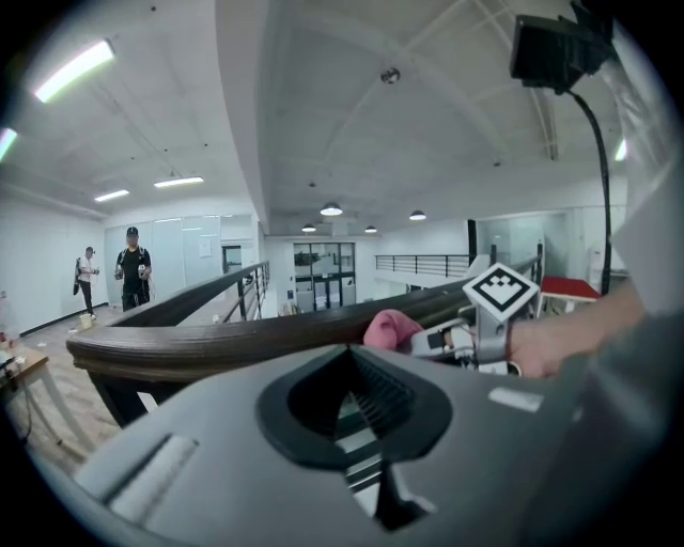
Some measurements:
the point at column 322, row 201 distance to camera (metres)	6.09
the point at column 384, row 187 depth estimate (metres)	5.20
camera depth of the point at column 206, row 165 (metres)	2.85
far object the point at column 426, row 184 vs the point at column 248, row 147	point at column 426, row 184
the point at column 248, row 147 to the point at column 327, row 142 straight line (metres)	2.50
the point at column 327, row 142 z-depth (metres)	2.99
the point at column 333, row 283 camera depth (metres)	8.42
